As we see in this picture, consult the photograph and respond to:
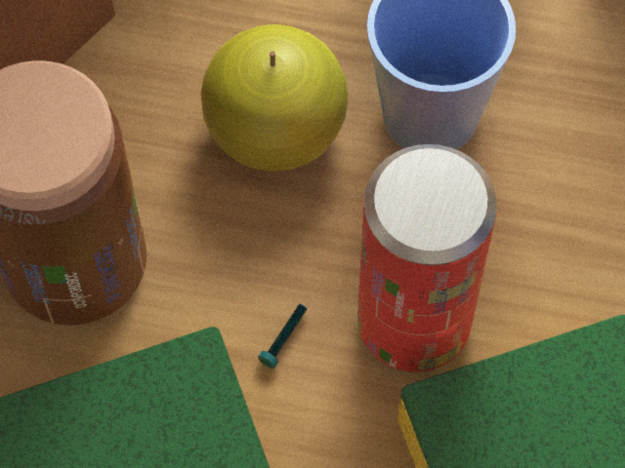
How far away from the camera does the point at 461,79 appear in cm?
87.0

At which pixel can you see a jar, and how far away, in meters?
[64,197], 0.709 meters

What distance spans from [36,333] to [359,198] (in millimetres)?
166

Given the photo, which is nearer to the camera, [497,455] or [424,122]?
[497,455]

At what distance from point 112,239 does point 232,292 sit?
0.090 meters

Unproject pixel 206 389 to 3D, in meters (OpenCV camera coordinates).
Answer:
(-0.046, 0.068, 0.776)

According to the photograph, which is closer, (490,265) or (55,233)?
(55,233)

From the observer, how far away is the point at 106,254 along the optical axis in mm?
770

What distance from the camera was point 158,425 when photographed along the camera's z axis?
769 millimetres

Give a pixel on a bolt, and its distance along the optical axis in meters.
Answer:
[281, 338], 0.818 meters

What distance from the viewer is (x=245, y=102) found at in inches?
31.86

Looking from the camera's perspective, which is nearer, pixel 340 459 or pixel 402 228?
pixel 402 228

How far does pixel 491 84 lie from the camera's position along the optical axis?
801mm

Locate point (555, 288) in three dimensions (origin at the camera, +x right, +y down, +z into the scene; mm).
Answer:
(114, 25, 835)

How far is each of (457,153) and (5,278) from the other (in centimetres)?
22.3

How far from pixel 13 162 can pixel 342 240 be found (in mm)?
194

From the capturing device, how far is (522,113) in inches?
34.36

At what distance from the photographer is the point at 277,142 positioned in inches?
32.07

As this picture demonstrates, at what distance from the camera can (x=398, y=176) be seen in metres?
0.710
